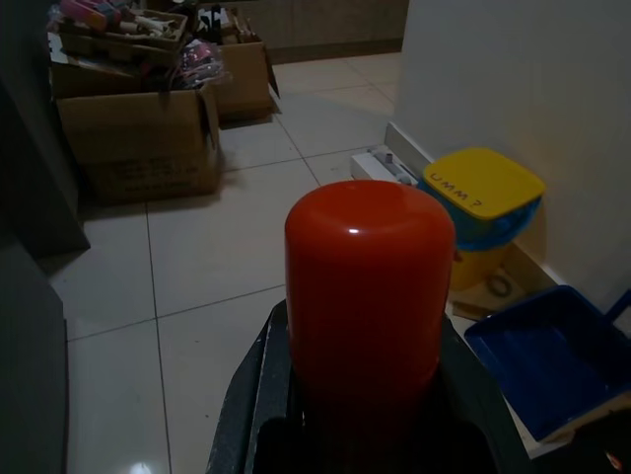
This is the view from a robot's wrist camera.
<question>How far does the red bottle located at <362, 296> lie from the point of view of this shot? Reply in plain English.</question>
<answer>Looks like 5.9 centimeters.</answer>
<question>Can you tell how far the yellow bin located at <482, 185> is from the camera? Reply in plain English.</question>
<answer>I'd say 88.7 centimeters.</answer>
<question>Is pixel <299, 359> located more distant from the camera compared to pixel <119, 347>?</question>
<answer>no</answer>
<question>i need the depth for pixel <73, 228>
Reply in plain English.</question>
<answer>Somewhere near 102.8 centimeters.</answer>
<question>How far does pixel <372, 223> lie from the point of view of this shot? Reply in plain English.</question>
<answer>Maybe 6.1 centimeters.</answer>
